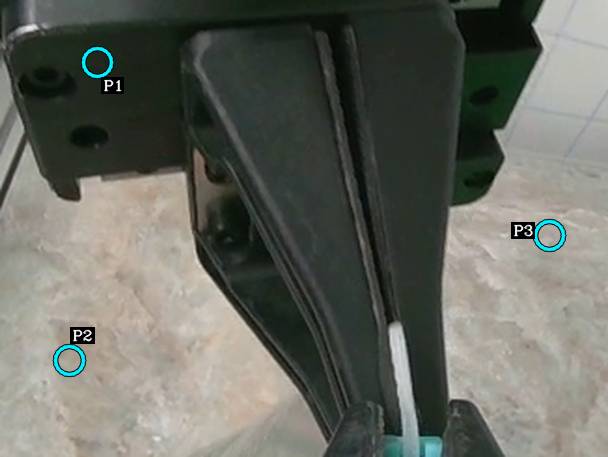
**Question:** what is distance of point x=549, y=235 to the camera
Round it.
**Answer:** 0.70 meters

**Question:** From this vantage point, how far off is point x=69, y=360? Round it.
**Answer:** 0.51 meters

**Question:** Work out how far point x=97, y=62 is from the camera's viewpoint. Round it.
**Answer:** 0.11 meters

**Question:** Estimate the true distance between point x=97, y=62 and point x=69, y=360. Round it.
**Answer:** 0.43 meters

